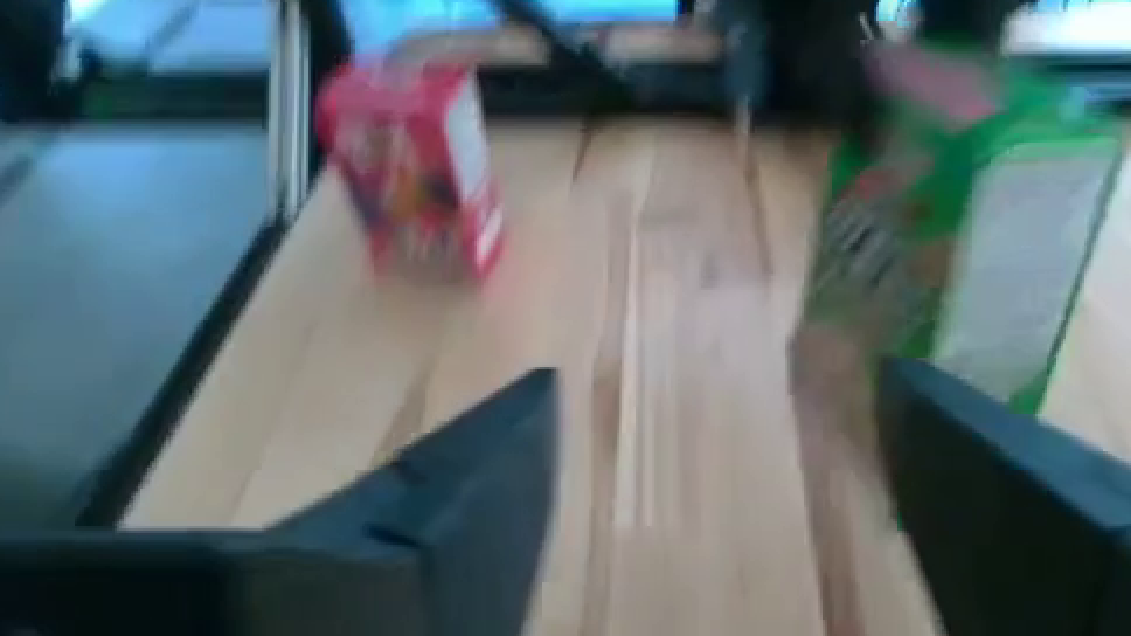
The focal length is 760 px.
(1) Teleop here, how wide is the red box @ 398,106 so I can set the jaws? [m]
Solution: 0.079m
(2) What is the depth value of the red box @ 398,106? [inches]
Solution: 15.1in
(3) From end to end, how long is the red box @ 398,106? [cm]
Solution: 12.3cm
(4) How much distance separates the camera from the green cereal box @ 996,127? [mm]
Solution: 209mm
